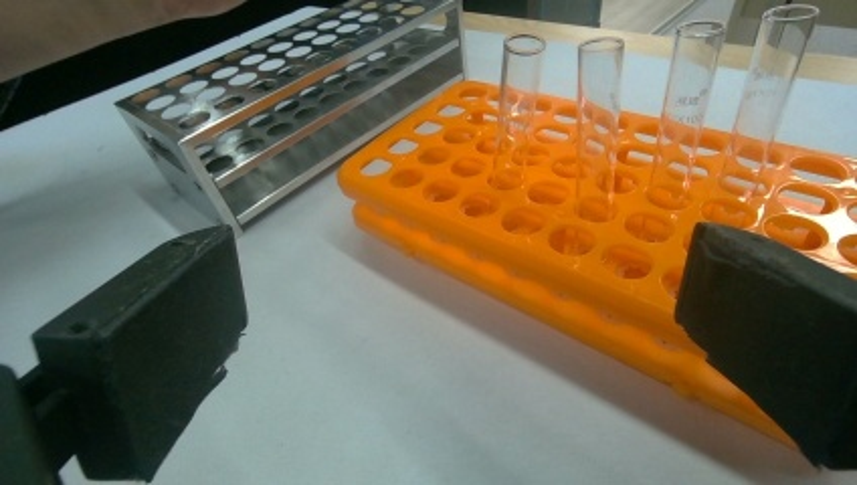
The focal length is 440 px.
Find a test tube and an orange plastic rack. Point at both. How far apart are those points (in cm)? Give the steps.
Test tube: at (700, 35), depth ≈ 14.3 cm
Orange plastic rack: at (587, 273), depth ≈ 16.4 cm
Gap in the image plane ≈ 8.5 cm
Depth gap = 16.4 − 14.3 = 2.1 cm
Straight-line distance = √(gap in the image plane² + depth gap²) = √(8.5² + 2.1²) = 8.8 cm
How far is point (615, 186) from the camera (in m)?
0.201
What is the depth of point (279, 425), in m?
0.189
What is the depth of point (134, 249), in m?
0.292
